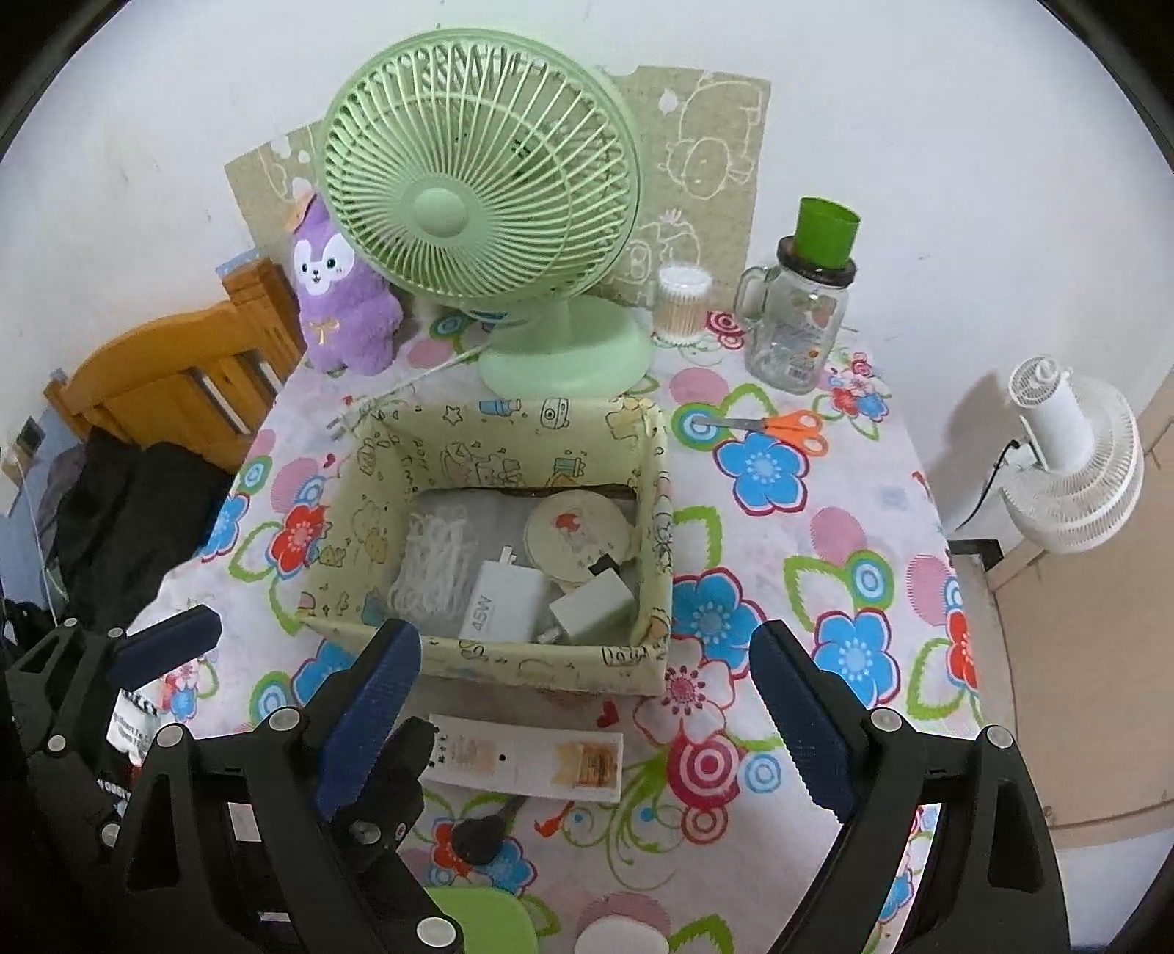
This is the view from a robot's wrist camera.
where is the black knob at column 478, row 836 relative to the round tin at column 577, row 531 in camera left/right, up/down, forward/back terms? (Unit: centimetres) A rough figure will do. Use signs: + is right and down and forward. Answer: -6, 19, -10
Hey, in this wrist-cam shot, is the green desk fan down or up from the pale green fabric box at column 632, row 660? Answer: up
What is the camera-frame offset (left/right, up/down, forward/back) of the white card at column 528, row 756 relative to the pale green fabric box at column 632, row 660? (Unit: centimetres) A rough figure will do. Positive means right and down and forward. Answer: -5, 8, 5
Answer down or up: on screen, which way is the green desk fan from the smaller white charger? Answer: up
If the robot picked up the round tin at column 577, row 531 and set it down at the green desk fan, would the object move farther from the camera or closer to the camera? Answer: closer
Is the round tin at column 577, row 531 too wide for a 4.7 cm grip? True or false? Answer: true
